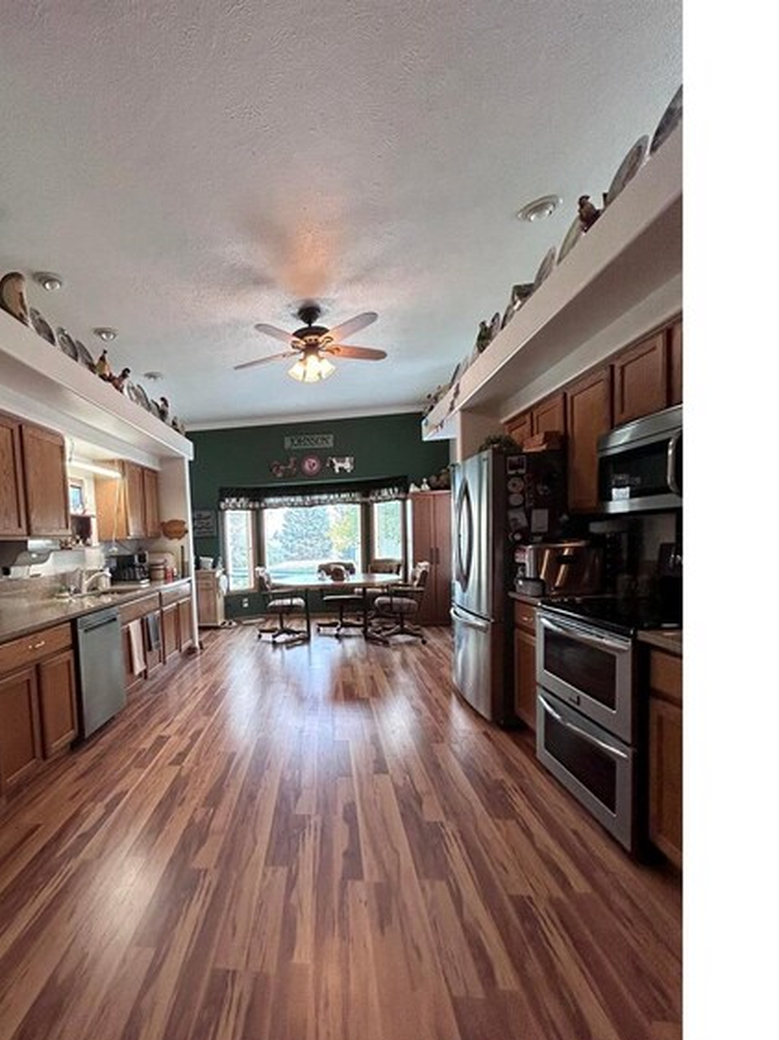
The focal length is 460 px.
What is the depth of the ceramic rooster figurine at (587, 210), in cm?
194.8
